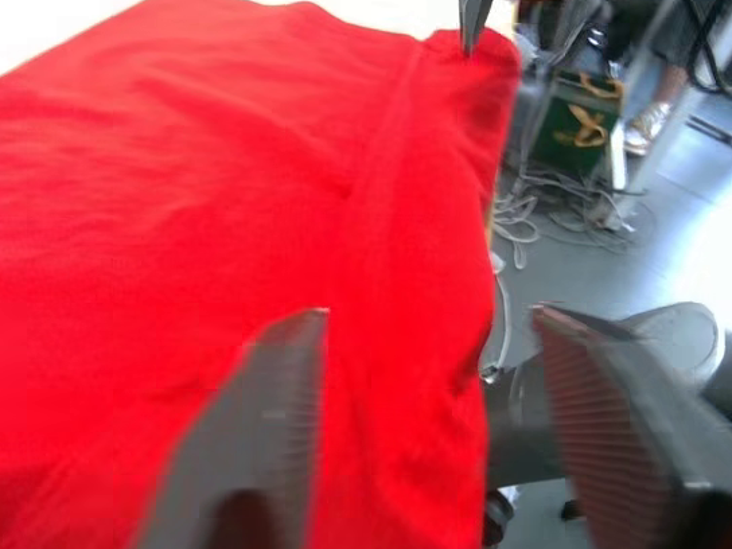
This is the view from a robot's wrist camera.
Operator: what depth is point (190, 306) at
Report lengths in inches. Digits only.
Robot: 6.7
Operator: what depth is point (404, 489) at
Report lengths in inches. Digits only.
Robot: 5.6
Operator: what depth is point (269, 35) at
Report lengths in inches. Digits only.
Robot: 14.0
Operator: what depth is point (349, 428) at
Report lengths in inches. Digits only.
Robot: 5.5
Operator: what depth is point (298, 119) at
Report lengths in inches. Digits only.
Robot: 10.0
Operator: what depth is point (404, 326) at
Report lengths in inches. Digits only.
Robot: 6.6
